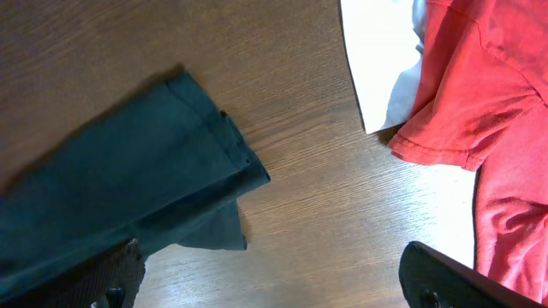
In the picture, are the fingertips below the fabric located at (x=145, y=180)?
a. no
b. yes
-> b
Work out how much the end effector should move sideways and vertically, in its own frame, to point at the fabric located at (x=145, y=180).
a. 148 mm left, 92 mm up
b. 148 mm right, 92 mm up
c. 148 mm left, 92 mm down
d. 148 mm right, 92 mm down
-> c
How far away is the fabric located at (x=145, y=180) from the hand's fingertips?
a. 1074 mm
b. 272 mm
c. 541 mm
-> b
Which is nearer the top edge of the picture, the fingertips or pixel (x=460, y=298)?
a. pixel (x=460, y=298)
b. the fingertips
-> b
